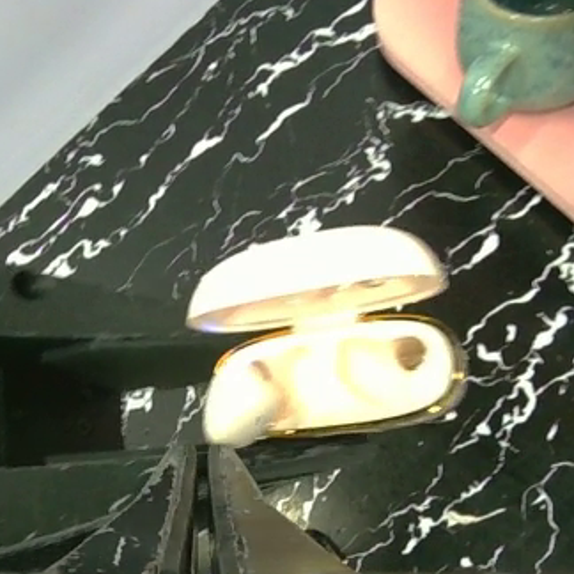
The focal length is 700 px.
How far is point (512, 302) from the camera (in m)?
0.455
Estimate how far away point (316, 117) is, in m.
0.553
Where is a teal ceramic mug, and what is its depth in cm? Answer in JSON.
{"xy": [542, 36], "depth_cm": 39.5}
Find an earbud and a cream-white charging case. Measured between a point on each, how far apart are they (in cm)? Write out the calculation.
Earbud: pixel (243, 395), depth: about 14.9 cm
Cream-white charging case: pixel (346, 367), depth: about 14.6 cm
Offset in the image plane: about 2.2 cm
Depth offset = 14.9 - 14.6 = 0.3 cm
Straight-line distance = sqrt(offset in the image plane^2 + depth offset^2) = sqrt(2.2^2 + 0.3^2) = 2.2 cm
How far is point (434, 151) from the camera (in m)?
0.511
